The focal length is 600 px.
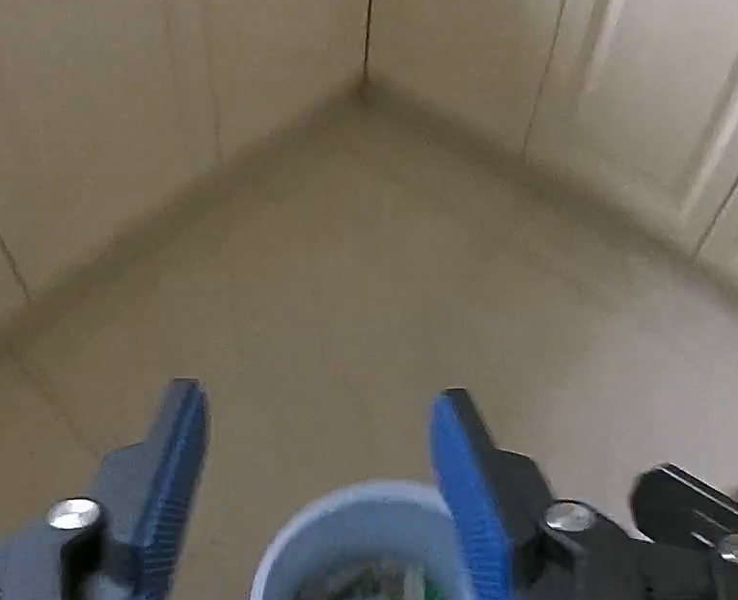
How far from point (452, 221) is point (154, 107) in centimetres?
60.1

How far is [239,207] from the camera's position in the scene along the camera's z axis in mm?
1154

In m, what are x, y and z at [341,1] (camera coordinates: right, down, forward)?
(-0.045, -0.568, 1.076)

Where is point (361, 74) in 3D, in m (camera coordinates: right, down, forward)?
(-0.012, -0.495, 1.295)

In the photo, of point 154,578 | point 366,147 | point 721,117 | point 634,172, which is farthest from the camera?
point 366,147

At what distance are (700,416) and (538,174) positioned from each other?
578mm

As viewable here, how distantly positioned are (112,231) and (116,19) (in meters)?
0.361

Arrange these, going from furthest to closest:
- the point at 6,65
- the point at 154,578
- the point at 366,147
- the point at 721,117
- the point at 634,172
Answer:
the point at 366,147
the point at 634,172
the point at 721,117
the point at 6,65
the point at 154,578

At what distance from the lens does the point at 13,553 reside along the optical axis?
0.062 m

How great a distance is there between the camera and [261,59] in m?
0.999

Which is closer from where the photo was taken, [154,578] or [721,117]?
[154,578]

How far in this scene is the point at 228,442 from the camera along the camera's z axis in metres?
0.865

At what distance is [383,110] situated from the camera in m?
1.359

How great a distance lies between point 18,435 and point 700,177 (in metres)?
1.211

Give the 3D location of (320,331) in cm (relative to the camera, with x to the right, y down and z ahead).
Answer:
(-7.9, 5.2, 100.8)

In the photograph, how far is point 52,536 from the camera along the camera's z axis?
6.6 cm

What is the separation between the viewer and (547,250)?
3.775 feet

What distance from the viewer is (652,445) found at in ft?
2.957

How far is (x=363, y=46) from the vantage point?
1233 millimetres

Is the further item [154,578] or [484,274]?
[484,274]

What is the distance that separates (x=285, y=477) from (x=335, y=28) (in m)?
0.829

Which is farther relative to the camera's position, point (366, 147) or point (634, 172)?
point (366, 147)

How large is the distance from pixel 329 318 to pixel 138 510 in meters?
0.947
